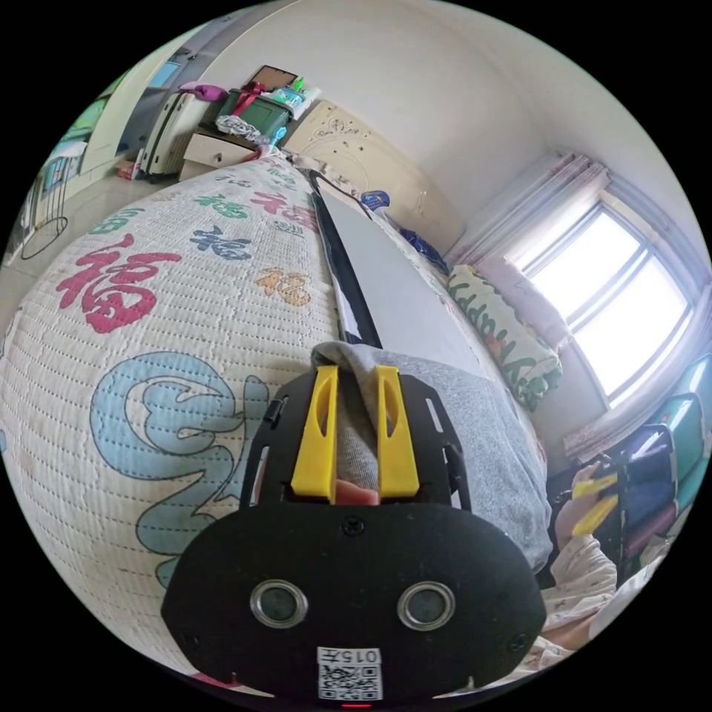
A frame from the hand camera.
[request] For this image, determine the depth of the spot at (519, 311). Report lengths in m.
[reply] 1.35
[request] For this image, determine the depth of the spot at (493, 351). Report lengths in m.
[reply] 1.37
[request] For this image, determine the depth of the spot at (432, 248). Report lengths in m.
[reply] 2.44
